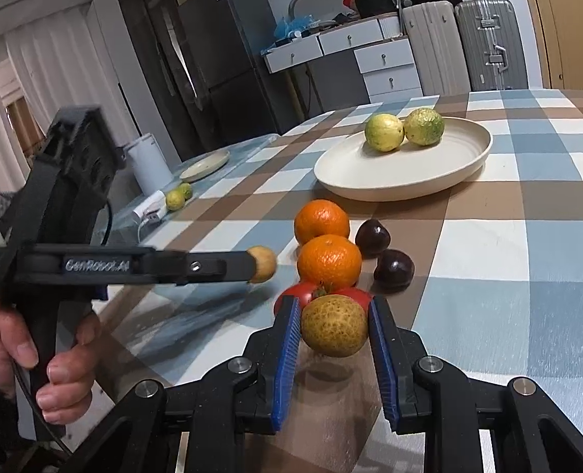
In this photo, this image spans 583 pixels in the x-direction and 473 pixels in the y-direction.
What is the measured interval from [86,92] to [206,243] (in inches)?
148.91

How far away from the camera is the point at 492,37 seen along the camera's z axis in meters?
1.24

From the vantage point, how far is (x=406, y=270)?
190 millimetres

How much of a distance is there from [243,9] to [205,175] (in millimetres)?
1784

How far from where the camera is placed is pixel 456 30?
1.34 m

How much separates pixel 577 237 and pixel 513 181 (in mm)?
101

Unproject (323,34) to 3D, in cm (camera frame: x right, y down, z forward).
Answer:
(17.5, -135.8, 177.5)

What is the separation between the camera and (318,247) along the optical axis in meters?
0.19

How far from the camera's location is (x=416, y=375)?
2.83 inches

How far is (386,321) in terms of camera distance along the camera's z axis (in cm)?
9.7

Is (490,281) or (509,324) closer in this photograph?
(509,324)

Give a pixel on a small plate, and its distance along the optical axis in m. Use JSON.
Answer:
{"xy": [205, 163], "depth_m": 1.168}

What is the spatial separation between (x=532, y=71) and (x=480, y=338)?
255.8cm

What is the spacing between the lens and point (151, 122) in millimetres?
3185

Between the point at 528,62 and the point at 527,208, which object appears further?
the point at 528,62

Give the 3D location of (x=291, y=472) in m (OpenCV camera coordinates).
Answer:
(-0.004, 0.115, 0.121)

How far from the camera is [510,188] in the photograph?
23.4 centimetres

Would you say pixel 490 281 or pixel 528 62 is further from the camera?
pixel 528 62
